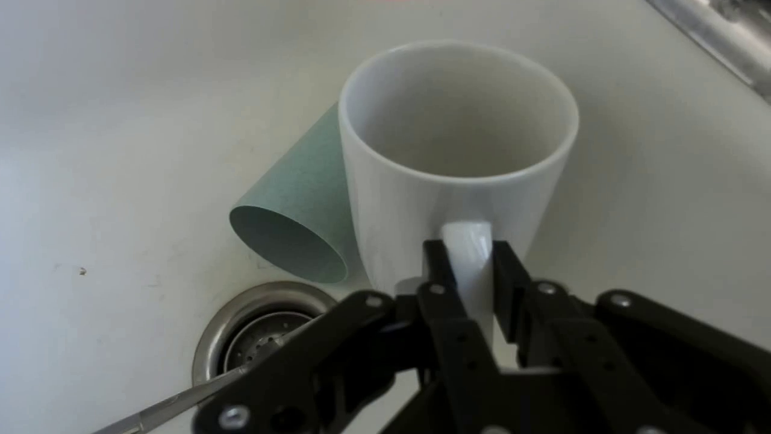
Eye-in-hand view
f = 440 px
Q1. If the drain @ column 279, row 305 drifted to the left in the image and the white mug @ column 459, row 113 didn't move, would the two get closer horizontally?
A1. no

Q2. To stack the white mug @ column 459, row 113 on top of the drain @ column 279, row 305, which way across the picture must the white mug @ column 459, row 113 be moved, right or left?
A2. left

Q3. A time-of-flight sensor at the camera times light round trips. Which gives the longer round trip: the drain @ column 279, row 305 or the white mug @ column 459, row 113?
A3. the drain

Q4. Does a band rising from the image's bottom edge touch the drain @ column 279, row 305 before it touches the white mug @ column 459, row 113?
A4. yes

